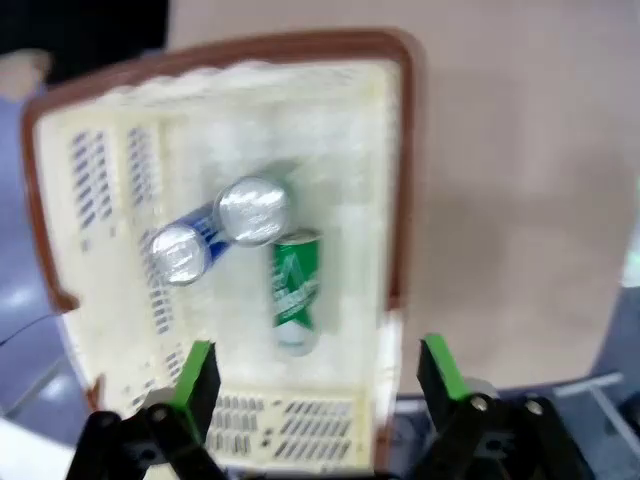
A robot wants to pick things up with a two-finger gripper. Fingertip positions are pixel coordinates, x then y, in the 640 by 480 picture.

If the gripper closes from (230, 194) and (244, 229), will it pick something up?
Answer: No

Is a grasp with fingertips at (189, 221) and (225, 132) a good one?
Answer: No

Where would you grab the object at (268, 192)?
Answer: [[230, 170], [290, 239]]

